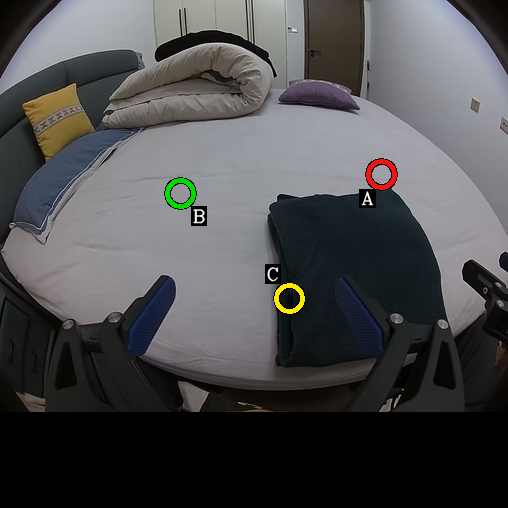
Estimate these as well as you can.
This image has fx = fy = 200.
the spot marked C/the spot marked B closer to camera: the spot marked C
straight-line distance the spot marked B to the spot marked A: 47.0 cm
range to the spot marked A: 40.2 cm
